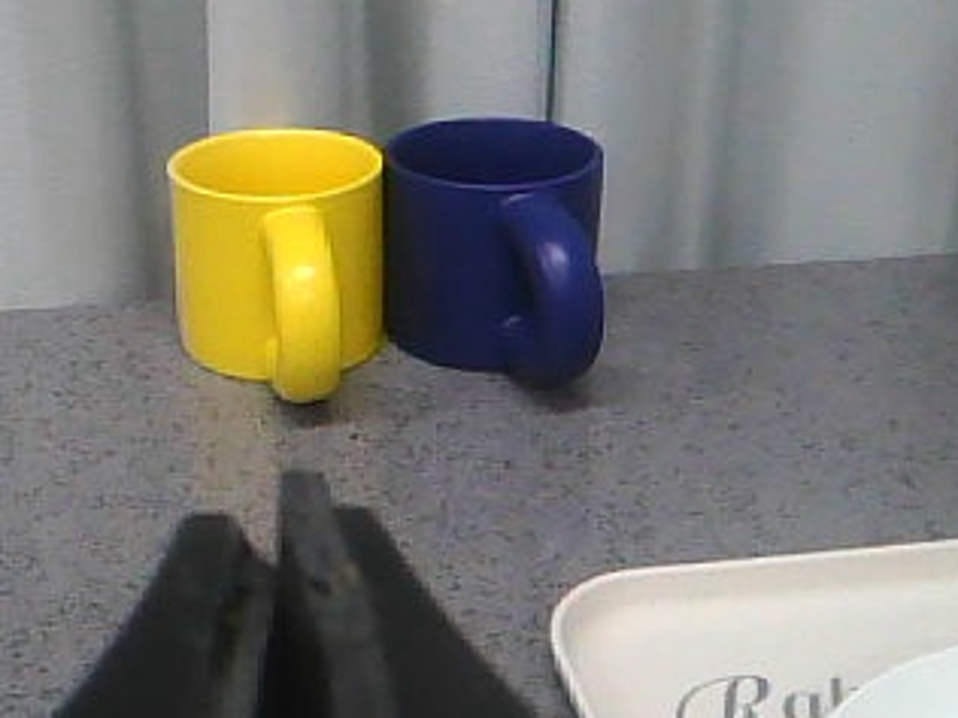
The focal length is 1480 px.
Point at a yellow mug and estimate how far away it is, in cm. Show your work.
Pixel: (277, 204)
Edges: (177, 266), (380, 266)
Span in the image = 380 - 177 = 203 px
Actual span ≈ 8.3 cm
Depth = focal length × actual span / span in the image = 1480 × 8.3 / 203 = 60.5 cm
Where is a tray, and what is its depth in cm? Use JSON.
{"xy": [701, 671], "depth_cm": 42.5}
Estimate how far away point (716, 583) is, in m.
0.452
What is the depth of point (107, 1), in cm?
63.9
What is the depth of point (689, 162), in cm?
68.0
